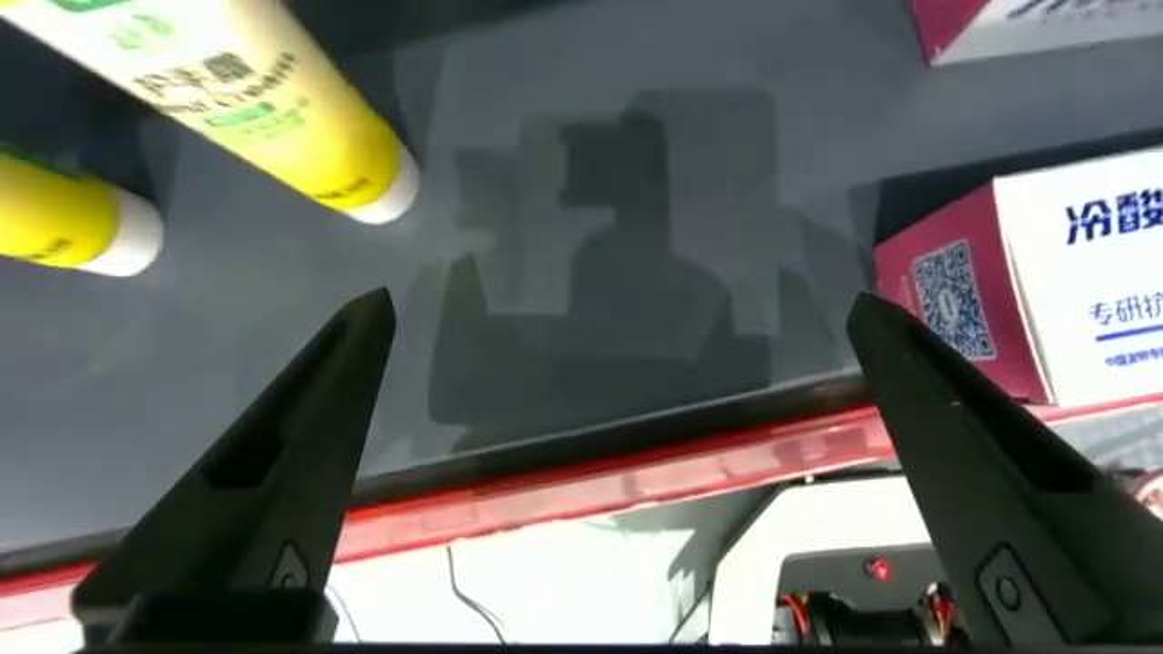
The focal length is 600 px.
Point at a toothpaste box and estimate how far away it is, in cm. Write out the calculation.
Position in the image: (1074, 255)
Edge pixels: (1013, 174), (1046, 404)
Apparent size = √((1046 − 1013)² + (404 − 174)²) = 232 px
Real size ≈ 4.5 cm
Distance from the camera = focal length × real size / apparent size = 600 × 4.5 / 232 = 11.6 cm
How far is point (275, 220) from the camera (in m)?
0.203
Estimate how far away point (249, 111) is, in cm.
12.7
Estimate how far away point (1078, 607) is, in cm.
6.8
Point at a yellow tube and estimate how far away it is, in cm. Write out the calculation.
Position in the image: (73, 222)
Edge pixels: (67, 267), (86, 174)
Apparent size = √((86 − 67)² + (267 − 174)²) = 95 px
Real size ≈ 3.0 cm
Distance from the camera = focal length × real size / apparent size = 600 × 3.0 / 95 = 18.9 cm
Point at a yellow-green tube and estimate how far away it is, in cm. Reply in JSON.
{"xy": [246, 106], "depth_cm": 12.6}
